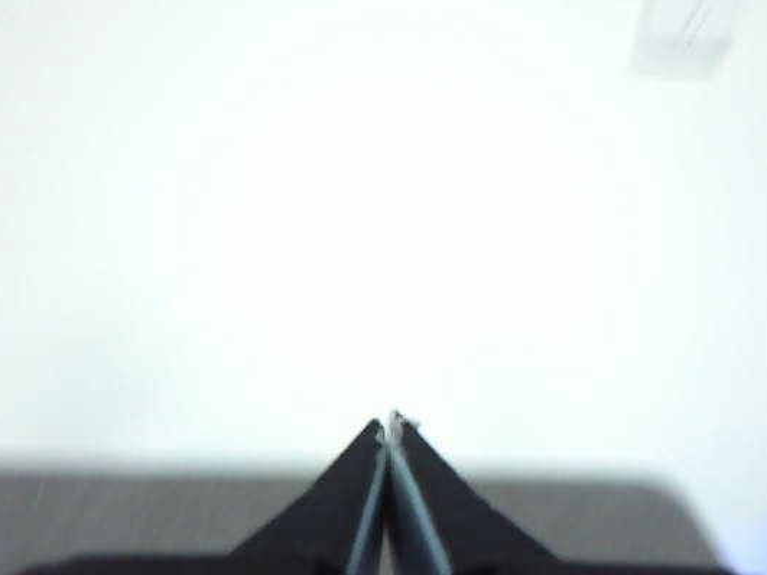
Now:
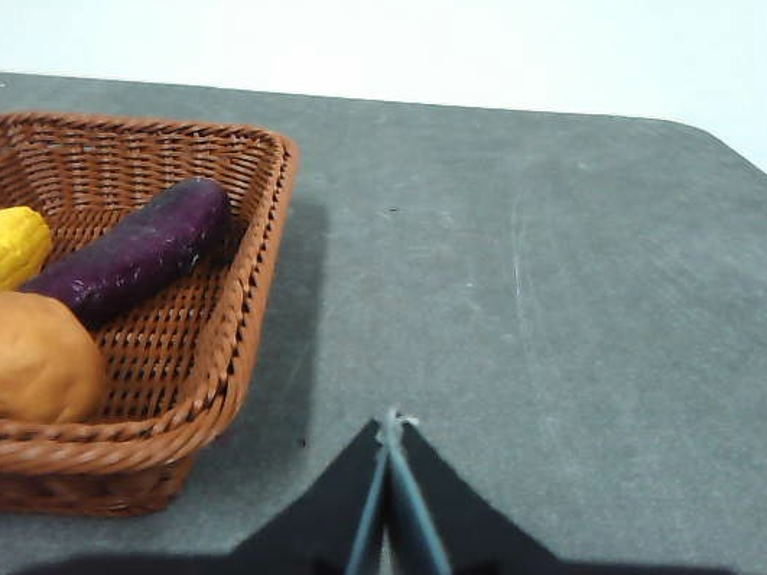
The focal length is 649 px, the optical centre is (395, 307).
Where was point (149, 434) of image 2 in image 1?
out of view
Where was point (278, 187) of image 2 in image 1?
out of view
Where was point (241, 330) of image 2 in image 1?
out of view
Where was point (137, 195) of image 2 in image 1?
out of view
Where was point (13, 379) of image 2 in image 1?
out of view
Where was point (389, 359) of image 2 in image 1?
out of view
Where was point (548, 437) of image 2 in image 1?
out of view
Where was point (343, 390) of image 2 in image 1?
out of view
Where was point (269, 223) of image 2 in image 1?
out of view
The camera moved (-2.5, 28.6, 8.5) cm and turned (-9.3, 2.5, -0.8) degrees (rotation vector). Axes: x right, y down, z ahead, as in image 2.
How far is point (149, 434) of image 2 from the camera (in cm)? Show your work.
In image 1: out of view, so can't triangulate
Depth by eye ≈ 20.2 cm
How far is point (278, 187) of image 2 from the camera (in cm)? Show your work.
In image 1: out of view, so can't triangulate
Depth by eye ≈ 35.8 cm
